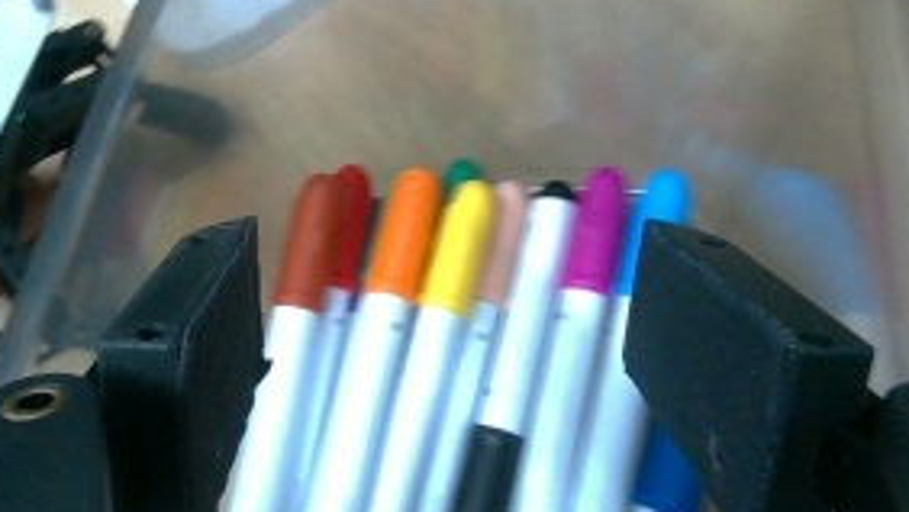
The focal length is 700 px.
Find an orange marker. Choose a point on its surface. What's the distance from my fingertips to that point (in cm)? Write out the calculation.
Where the fingertips would meet: pixel (431, 281), depth ≈ 11.2 cm
Orange marker: pixel (375, 352), depth ≈ 21.9 cm
Forward = object depth - fingertip depth = 21.9 - 11.2 = 10.7 cm
Right of the fingertips ≈ -0.9 cm
Down from the fingertips ≈ 2.8 cm
Straight-line distance = sqrt(forward^2 + right^2 + down^2) = sqrt(10.7^2 + (-0.9)^2 + 2.8^2) = 11.1 cm
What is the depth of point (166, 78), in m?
0.177
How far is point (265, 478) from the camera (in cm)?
20.8
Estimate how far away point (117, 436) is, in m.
0.073
